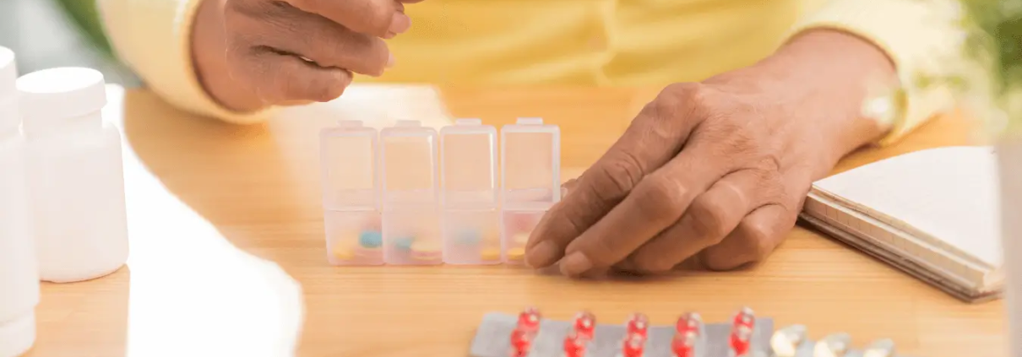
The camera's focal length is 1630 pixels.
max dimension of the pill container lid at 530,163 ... 35 millimeters.
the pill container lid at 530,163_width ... 23 millimeters.
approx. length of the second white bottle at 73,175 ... 78 millimeters.
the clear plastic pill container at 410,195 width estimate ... 22 millimeters.
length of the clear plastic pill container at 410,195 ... 56 millimeters.
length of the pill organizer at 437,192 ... 91 millimeters.
